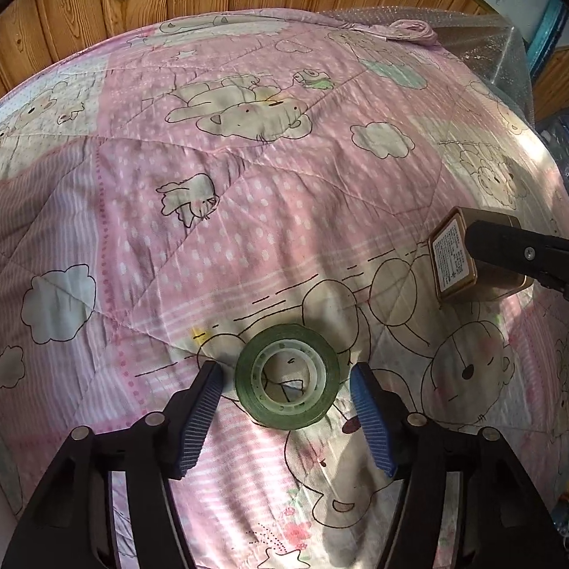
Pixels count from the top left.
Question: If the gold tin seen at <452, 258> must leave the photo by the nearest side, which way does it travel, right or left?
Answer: Right.

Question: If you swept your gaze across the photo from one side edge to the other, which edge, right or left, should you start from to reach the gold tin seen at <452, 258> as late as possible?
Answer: Left.

